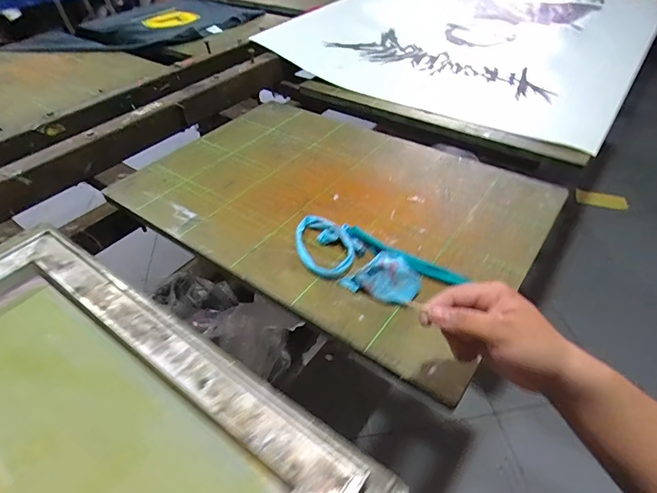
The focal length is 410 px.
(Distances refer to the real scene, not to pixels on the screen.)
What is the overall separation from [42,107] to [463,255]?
84.1 centimetres

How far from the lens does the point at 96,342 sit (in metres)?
0.414

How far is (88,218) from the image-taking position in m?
0.660

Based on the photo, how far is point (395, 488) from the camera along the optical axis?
32.3 centimetres

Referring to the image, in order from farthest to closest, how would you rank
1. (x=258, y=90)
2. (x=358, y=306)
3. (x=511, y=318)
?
(x=258, y=90)
(x=358, y=306)
(x=511, y=318)

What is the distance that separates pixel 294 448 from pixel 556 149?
62.4 centimetres

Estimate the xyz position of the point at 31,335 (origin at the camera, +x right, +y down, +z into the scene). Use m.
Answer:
(-0.306, 0.091, 0.419)

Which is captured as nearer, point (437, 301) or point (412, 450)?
point (437, 301)

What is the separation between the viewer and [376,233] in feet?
1.795

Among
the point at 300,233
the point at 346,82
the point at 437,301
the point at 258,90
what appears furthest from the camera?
the point at 346,82

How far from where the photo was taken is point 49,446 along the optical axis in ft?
1.161

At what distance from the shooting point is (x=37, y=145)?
2.373ft

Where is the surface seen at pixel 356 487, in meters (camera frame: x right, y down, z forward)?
(0.021, 0.180, 0.304)

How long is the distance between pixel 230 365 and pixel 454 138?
583mm

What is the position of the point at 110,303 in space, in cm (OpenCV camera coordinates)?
(-22.7, 6.0, 42.4)

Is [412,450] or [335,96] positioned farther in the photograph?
[412,450]

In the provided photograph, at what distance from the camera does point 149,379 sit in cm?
38.6

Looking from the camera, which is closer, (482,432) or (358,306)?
(358,306)

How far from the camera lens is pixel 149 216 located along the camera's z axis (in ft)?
1.916

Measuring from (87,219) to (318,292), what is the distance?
1.425ft

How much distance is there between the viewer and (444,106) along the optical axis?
0.990 metres

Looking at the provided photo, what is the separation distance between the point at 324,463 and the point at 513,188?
18.45 inches

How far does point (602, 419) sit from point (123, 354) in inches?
16.31
